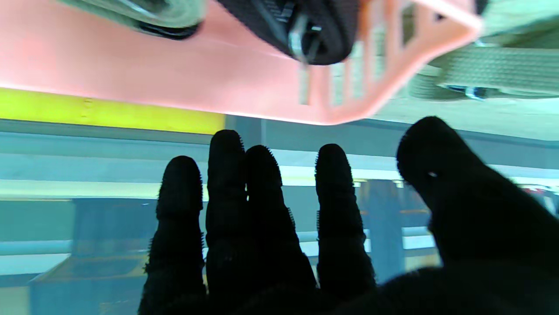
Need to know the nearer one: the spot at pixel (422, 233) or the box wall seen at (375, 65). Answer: box wall seen at (375, 65)
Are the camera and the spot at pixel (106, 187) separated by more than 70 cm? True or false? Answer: false
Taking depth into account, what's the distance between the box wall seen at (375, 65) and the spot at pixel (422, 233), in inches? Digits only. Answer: 19.9
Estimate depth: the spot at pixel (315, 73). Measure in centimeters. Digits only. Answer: 20.2
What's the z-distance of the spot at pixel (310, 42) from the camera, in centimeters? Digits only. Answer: 14.5
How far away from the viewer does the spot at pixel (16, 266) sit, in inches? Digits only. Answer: 12.6
